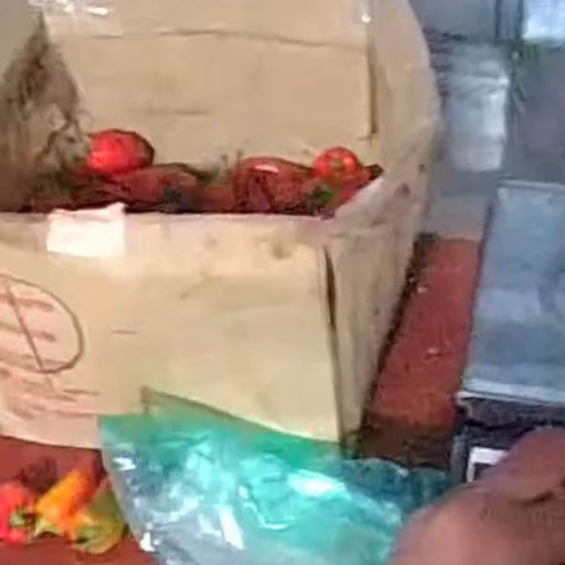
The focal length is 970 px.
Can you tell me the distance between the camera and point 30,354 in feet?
2.322

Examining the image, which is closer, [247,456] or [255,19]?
[247,456]

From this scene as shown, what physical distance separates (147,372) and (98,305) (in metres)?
0.074

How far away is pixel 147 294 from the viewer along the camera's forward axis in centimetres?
62.8

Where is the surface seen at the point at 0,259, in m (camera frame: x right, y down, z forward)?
(-0.189, -0.015, 0.649)

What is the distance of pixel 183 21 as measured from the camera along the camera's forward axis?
2.849 ft

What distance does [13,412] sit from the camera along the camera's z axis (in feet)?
2.554

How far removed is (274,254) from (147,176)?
36.2cm

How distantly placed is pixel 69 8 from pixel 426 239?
40.2 cm

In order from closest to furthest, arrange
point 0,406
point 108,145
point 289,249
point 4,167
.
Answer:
1. point 289,249
2. point 0,406
3. point 4,167
4. point 108,145

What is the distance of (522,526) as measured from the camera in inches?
13.04

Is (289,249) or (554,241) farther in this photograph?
(554,241)

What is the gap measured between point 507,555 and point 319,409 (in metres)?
0.447

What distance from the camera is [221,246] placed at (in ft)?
1.967

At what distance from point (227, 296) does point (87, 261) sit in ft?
0.305

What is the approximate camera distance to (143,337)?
0.658 m

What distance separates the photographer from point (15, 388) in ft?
2.496

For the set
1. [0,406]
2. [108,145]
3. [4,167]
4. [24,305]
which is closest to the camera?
[24,305]

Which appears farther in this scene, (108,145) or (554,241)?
(108,145)

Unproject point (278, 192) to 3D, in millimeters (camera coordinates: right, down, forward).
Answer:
(-4, -85, 925)

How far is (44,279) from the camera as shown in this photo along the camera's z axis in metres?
0.644

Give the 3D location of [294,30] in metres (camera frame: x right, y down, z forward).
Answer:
(0.010, -0.219, 0.856)

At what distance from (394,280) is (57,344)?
0.825 feet
